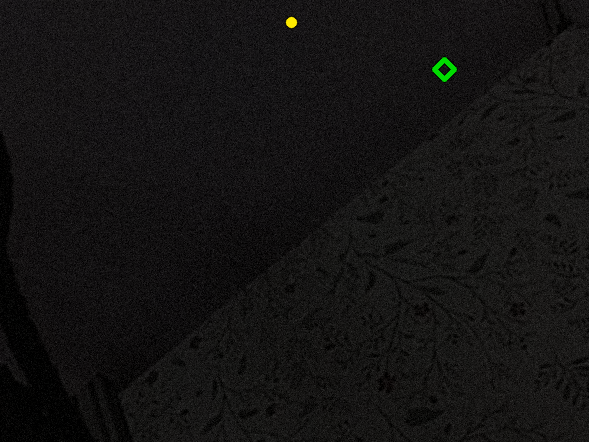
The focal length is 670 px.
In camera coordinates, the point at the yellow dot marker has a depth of 69.4 centimetres.
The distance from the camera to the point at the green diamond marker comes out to 79.4 centimetres.
